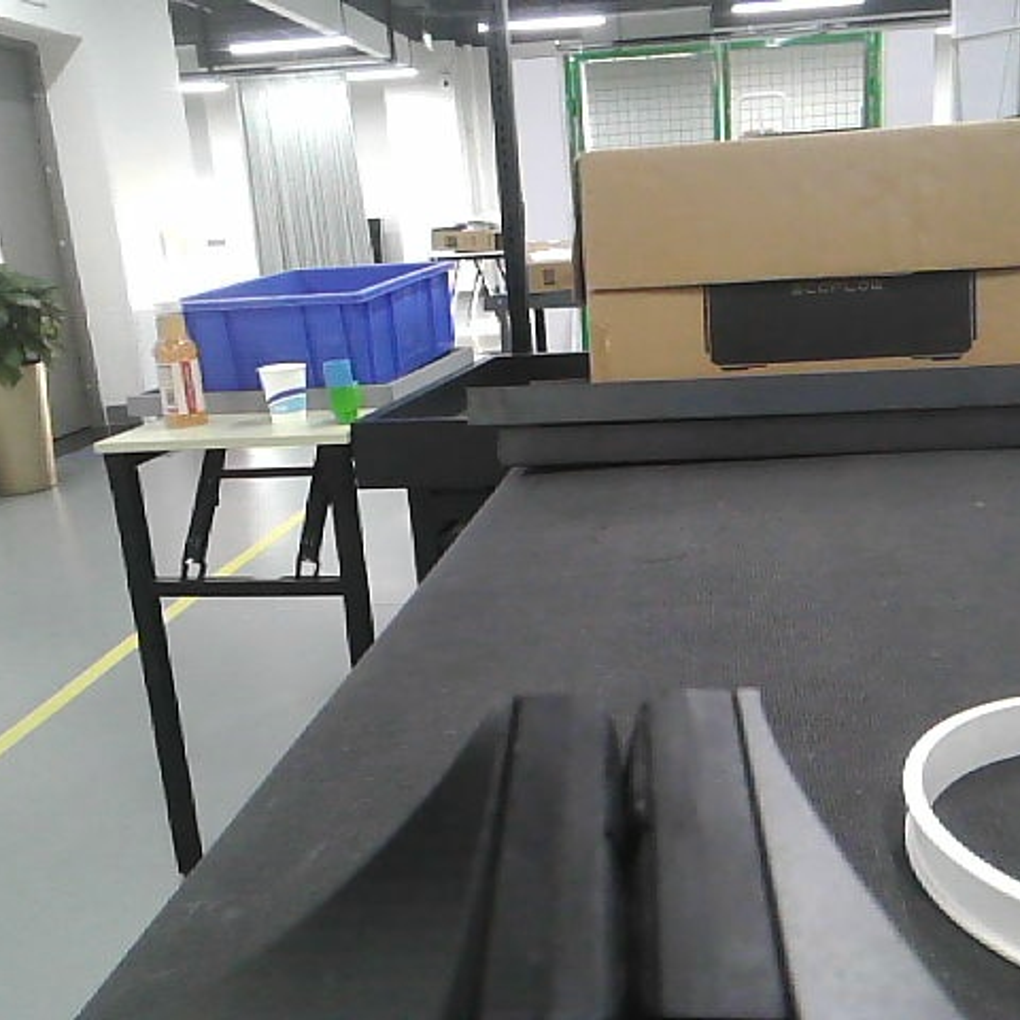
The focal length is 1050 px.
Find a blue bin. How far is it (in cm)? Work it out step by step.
Pixel: (381, 317)
Endpoints: (191, 333), (450, 320)
Apparent span = √((450 − 191)² + (333 − 320)²) = 259 px
Real span ≈ 47.0 cm
Depth = focal length × real span / apparent span = 1050 × 47.0 / 259 = 190.5 cm
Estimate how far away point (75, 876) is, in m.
2.072
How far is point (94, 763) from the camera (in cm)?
258.7
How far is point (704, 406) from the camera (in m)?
1.044
